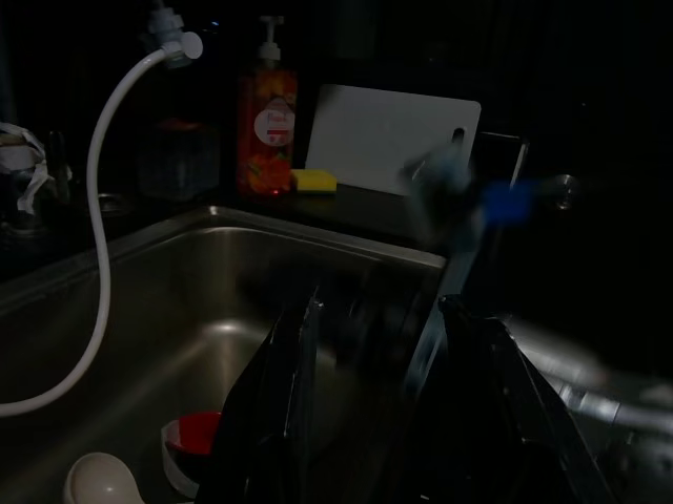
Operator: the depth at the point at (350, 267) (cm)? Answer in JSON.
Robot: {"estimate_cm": 60.7}
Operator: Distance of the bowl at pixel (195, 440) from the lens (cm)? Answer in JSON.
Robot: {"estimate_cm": 45.8}
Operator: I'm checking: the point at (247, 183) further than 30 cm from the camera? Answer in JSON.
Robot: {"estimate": true}
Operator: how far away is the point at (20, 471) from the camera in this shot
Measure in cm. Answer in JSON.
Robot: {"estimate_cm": 39.9}
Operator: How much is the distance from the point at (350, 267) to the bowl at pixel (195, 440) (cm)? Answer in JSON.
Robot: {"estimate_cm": 29.2}
